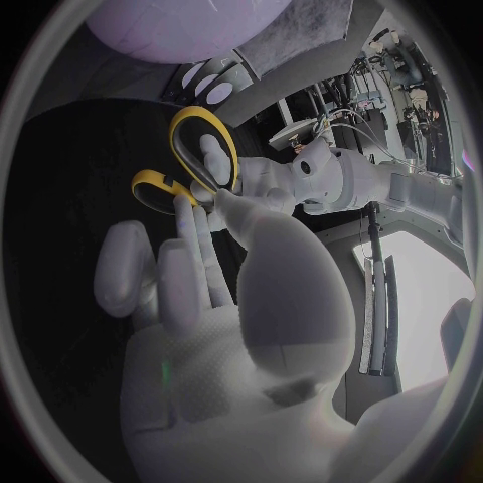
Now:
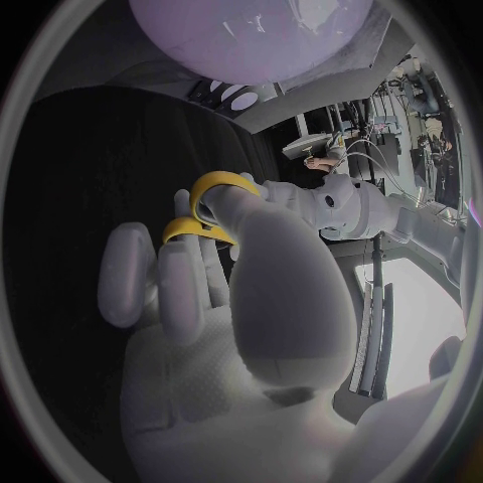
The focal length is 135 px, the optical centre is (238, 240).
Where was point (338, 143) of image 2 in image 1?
[324, 126]
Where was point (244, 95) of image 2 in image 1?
[218, 86]
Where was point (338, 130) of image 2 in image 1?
[322, 112]
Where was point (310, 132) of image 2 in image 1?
[295, 119]
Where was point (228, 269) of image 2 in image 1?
[224, 267]
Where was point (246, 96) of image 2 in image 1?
[220, 87]
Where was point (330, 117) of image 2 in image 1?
[313, 101]
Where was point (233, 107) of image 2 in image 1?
[209, 100]
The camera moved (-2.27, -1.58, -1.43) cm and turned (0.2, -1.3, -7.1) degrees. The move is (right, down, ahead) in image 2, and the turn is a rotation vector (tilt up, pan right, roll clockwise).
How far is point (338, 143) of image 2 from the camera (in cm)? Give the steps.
Same point in image 1: (324, 126)
Lens distortion: too large to triangulate
Estimated depth ≈ 105.7 cm
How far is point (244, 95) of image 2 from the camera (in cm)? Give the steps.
Same point in image 1: (218, 86)
Lens distortion: too large to triangulate
Estimated depth ≈ 28.0 cm
